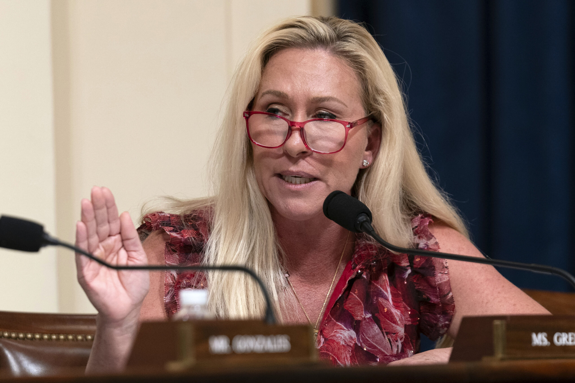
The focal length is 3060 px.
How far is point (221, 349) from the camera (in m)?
2.350
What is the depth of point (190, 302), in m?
2.664
